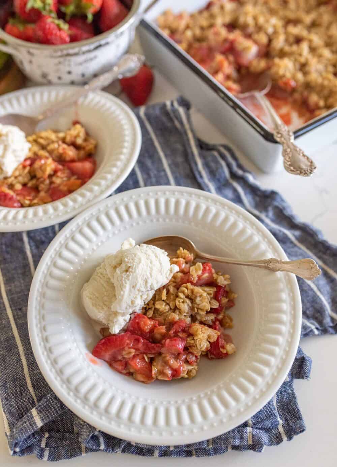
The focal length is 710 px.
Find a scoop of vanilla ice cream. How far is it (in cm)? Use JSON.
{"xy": [126, 283], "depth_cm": 57.9}
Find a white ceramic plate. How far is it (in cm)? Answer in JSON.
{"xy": [213, 379], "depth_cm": 57.5}
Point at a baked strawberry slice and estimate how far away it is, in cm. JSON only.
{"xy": [122, 345], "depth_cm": 58.0}
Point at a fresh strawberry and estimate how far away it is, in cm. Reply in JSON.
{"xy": [138, 86], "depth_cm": 79.1}
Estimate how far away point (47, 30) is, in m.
0.709
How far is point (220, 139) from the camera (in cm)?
78.0
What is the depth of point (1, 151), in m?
0.679
